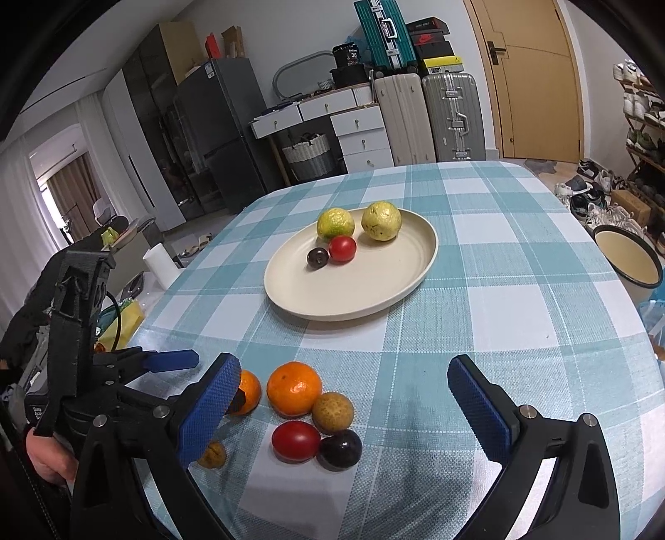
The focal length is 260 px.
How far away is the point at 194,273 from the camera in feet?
1.406

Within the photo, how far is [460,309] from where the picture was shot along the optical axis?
0.683 ft

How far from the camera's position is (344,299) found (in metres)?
0.256

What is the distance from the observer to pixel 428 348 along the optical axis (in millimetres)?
190

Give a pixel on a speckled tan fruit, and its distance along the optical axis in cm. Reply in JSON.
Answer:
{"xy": [333, 412], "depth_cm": 14.7}

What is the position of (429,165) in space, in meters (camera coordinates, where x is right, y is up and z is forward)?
(0.191, 0.276, 0.507)

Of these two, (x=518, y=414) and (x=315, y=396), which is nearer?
(x=518, y=414)

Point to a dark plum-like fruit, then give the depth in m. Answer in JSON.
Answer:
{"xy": [341, 450], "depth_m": 0.129}

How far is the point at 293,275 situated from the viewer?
0.309 meters

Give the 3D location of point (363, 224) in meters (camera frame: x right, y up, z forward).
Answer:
(0.022, 0.076, 0.298)

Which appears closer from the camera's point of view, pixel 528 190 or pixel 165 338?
pixel 165 338

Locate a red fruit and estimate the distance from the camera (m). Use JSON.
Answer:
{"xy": [296, 441], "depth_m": 0.135}

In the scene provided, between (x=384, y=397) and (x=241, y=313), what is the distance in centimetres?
20.0

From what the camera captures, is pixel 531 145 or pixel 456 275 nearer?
pixel 456 275

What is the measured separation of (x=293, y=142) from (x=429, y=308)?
2195 millimetres

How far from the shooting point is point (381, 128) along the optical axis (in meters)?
1.435

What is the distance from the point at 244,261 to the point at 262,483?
1.087 ft

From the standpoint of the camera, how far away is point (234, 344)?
252 millimetres

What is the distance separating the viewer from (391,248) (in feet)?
0.971

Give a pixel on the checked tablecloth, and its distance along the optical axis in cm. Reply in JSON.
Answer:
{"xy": [519, 299], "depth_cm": 19.3}

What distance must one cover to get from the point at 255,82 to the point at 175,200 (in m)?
1.609

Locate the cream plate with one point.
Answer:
[374,299]
